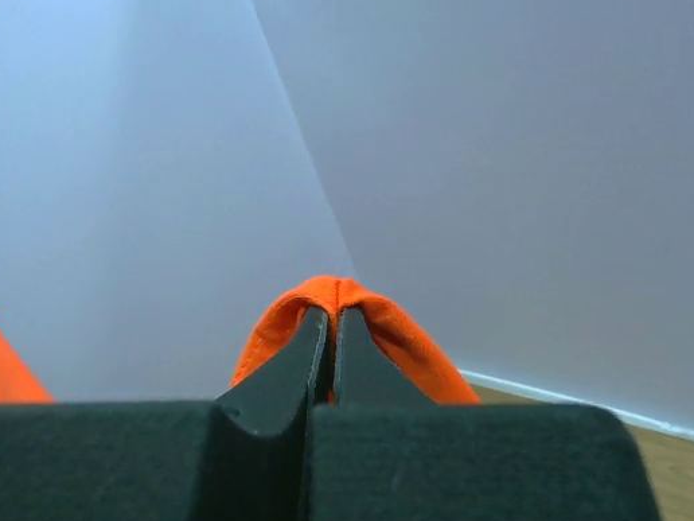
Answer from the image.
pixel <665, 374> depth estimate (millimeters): 810
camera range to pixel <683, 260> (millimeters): 697
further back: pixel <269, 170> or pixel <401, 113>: pixel <269, 170>
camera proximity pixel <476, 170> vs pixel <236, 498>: pixel <236, 498>
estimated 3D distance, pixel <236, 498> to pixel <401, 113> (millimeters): 875
